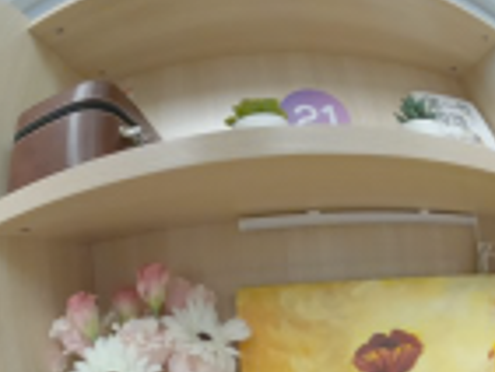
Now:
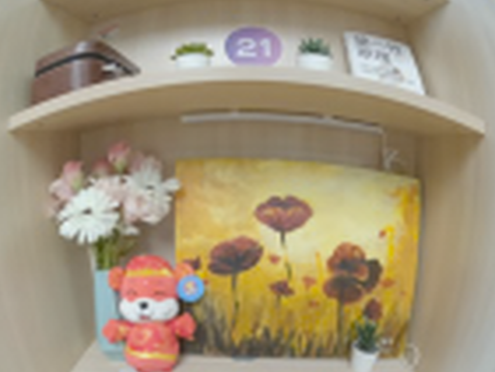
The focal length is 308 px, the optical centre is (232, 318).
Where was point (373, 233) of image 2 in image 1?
[483, 356]
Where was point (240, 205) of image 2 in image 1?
[333, 351]
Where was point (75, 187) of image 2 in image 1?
[89, 335]
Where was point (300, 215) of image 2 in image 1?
[409, 355]
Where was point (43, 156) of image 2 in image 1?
[36, 278]
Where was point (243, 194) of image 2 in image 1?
[337, 336]
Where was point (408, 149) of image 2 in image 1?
out of view
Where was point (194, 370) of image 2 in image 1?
out of view
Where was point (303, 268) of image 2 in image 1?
out of view
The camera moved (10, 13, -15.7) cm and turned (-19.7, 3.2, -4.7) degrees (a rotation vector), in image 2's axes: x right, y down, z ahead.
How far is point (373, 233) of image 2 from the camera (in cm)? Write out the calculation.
Match in image 1: (483, 356)
Lens distortion: too large to triangulate
Depth by eye ≈ 54.2 cm
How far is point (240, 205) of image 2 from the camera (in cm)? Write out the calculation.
Match in image 1: (333, 351)
Lens distortion: too large to triangulate
Depth by eye ≈ 55.5 cm
